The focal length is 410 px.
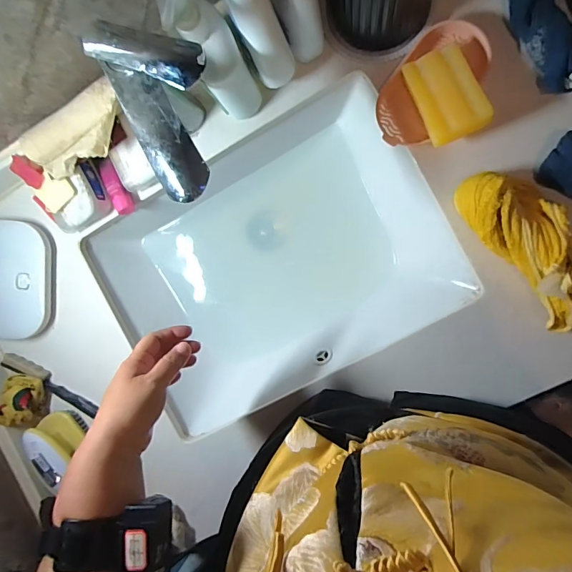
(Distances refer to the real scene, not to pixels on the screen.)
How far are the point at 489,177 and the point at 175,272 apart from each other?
46.2 cm

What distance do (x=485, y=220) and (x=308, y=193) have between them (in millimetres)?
281

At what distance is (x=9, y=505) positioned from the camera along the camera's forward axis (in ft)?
1.72

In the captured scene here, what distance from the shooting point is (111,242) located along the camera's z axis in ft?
1.98

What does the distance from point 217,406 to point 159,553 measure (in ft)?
0.97

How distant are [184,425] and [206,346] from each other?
129 mm

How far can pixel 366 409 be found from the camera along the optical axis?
1.454ft

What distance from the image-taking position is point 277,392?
567mm

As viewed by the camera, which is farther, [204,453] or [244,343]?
[244,343]

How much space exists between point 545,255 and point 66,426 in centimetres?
63.7

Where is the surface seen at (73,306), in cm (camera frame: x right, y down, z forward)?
(-31.3, 3.0, 59.8)

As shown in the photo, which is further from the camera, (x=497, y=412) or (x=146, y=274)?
(x=146, y=274)

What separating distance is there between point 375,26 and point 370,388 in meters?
0.42

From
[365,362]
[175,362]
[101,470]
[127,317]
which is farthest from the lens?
[127,317]

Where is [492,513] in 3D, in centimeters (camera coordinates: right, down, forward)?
(11.0, 12.1, 21.7)

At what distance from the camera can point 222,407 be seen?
2.017 ft

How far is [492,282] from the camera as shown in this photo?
19.69 inches

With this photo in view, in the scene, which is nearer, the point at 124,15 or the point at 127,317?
the point at 124,15

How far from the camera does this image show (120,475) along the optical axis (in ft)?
1.18

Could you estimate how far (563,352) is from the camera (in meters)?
0.49

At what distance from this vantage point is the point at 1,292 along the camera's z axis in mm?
568

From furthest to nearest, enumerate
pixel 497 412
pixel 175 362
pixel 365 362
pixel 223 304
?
pixel 223 304
pixel 365 362
pixel 497 412
pixel 175 362

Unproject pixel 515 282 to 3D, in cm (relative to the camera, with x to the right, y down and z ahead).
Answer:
(27.9, -0.5, 49.3)
